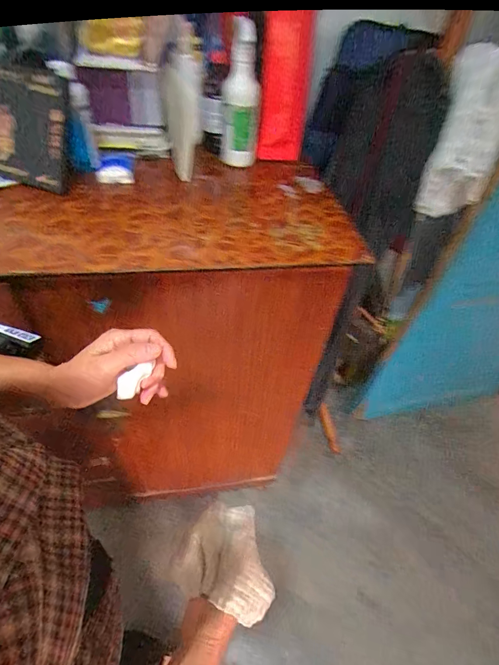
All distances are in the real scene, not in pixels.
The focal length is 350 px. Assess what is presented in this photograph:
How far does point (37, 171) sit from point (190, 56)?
1.071 feet

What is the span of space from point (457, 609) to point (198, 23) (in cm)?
175.5

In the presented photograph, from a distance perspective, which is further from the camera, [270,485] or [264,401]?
[270,485]

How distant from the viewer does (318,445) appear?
4.678 feet

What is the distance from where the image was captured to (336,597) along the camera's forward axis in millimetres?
1125

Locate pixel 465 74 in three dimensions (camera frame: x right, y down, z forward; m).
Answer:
(0.360, -0.430, 0.581)

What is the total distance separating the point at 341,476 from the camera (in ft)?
4.523

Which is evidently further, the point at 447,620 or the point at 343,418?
the point at 343,418

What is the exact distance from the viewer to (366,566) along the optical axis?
3.872 feet

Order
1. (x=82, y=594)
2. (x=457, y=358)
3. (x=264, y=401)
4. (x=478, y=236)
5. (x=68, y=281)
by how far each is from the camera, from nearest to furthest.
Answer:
(x=82, y=594) → (x=68, y=281) → (x=264, y=401) → (x=478, y=236) → (x=457, y=358)

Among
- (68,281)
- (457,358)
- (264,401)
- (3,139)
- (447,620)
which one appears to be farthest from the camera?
(457,358)

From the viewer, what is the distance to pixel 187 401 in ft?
2.485

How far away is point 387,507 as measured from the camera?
133.4cm

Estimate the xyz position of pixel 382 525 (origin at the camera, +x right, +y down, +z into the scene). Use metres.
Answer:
(0.494, 0.716, 1.289)

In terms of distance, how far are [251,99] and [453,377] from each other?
4.332 feet

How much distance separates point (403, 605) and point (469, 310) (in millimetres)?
993

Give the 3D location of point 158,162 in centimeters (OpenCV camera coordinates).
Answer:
(-17.2, -32.1, 65.9)

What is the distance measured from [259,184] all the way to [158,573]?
1.208 m

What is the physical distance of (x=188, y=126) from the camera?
68.1 cm

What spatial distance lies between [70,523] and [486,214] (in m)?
1.059

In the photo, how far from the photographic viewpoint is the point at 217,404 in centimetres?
77.7

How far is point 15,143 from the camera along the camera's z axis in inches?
21.72
